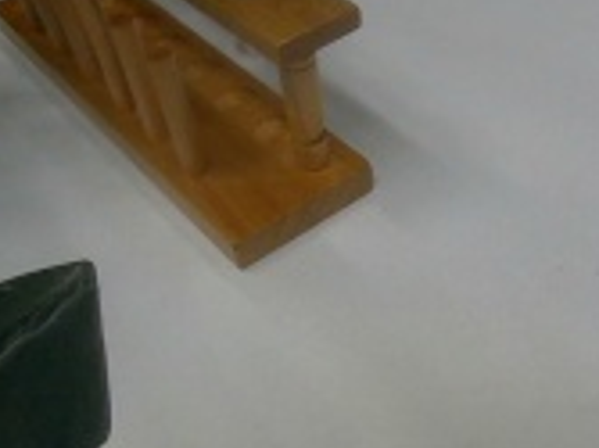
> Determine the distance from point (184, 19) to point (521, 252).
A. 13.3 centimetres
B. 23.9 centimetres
B
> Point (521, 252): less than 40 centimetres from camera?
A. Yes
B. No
A
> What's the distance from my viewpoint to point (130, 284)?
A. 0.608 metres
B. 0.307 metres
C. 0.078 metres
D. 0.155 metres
B
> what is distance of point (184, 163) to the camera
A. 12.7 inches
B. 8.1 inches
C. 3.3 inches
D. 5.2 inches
A
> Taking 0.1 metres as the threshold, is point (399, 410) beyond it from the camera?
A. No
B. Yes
B
